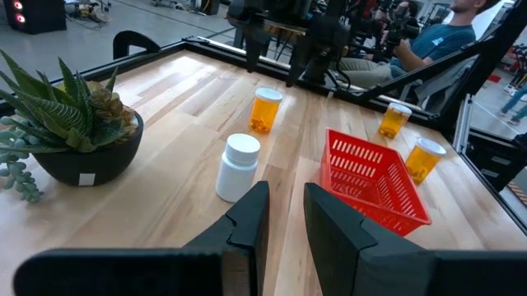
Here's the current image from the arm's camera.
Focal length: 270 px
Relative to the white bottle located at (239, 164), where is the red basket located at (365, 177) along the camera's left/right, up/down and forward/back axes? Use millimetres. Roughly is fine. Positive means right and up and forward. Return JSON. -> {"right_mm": 180, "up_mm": -26, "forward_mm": 136}
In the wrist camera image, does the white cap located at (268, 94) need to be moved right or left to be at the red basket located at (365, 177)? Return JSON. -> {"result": "right"}
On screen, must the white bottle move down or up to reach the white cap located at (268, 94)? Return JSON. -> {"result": "up"}
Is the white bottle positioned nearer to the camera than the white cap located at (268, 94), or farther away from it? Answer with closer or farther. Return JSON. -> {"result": "closer"}
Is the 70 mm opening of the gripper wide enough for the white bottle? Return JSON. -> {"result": true}
